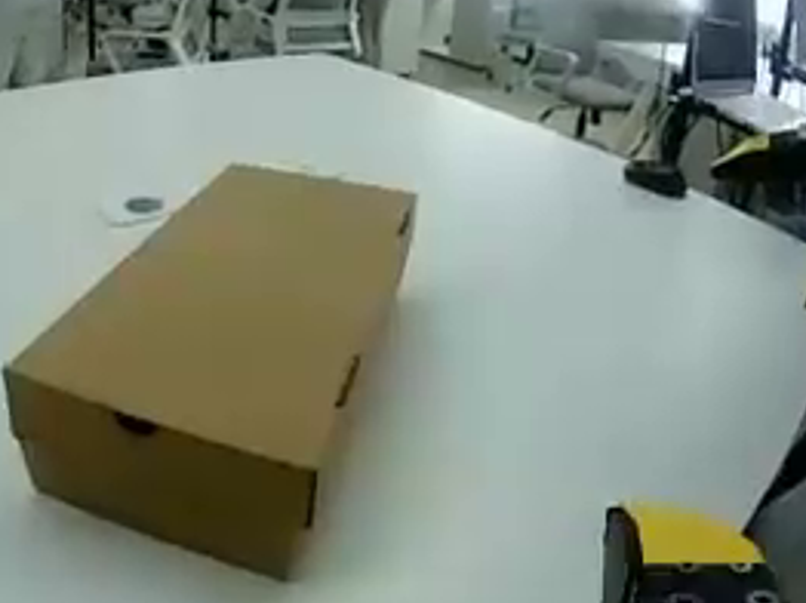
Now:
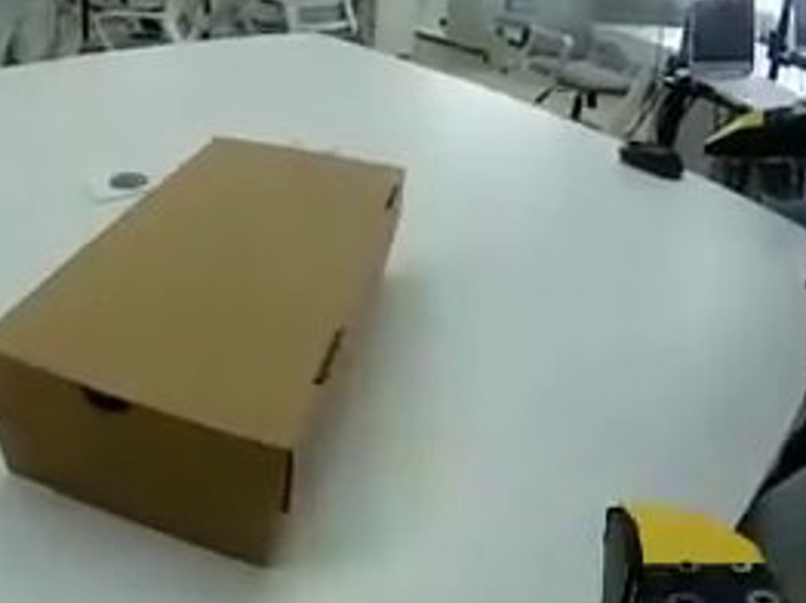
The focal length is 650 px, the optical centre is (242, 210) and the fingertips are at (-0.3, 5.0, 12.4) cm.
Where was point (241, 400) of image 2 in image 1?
[266, 423]
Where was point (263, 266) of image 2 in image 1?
[282, 292]
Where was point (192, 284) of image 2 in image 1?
[214, 311]
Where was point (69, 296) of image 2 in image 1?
[94, 323]
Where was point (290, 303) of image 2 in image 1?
[309, 328]
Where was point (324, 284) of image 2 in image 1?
[341, 310]
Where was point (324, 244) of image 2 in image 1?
[340, 271]
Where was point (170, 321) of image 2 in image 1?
[195, 347]
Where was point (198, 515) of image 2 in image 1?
[222, 532]
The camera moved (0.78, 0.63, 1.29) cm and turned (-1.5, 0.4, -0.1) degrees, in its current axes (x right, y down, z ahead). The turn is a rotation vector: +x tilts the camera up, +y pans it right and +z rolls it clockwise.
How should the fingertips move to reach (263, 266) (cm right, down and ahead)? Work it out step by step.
Same point in image 1: (282, 292)
Lens distortion: too large to triangulate
Estimated depth: about 35.3 cm
Right of the camera = (x - centre x) * depth / focal length = (263 - 242) * 35.3 / 650 = 1.1 cm
Down from the camera = (y - centre y) * depth / focal length = (266 - 210) * 35.3 / 650 = 3.0 cm
From the fingertips = (right, down, depth) - fingertips = (1.1, 3.0, 35.3) - (-0.3, 5.0, 12.4) = (1.4, -2.0, 22.9) cm
Between the fingers? no
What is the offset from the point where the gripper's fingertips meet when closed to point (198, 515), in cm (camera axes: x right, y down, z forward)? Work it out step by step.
Same point in image 1: (222, 532)
Lens distortion: too large to triangulate
Estimated depth: about 27.5 cm
Right of the camera: about -2.0 cm
Down from the camera: about 14.0 cm
From the fingertips = (right, down, depth) - fingertips = (-2.0, 14.0, 27.5) - (-0.3, 5.0, 12.4) = (-1.7, 9.0, 15.1) cm
Between the fingers? no
